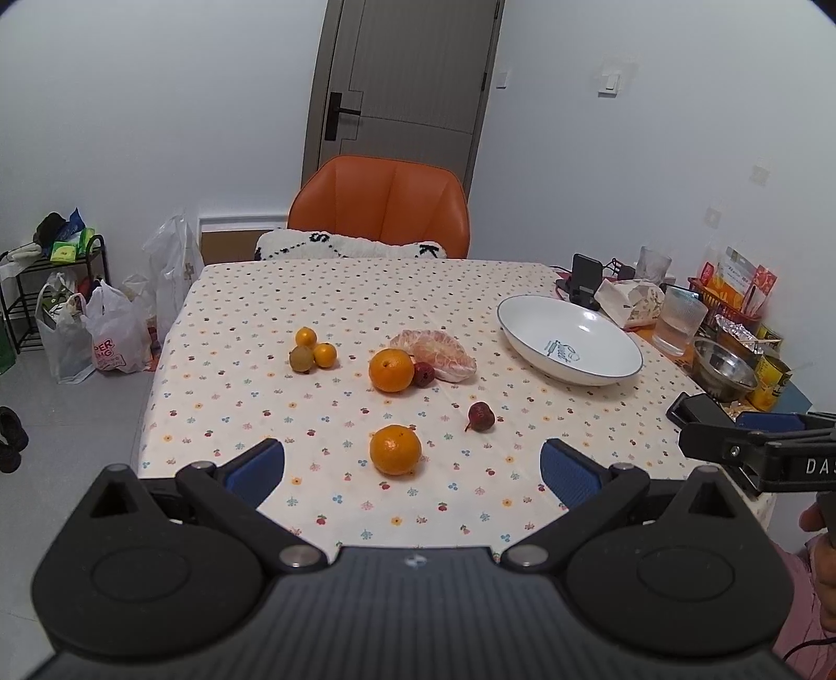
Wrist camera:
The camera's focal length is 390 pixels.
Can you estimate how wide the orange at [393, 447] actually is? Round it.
About 4 centimetres, judging by the image.
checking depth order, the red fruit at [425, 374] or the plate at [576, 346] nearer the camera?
The red fruit is closer to the camera.
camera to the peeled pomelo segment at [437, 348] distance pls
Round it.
Estimated at 43 centimetres.
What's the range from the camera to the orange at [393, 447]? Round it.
About 28 centimetres.
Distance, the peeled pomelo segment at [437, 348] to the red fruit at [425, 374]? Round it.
Roughly 5 centimetres in a straight line.
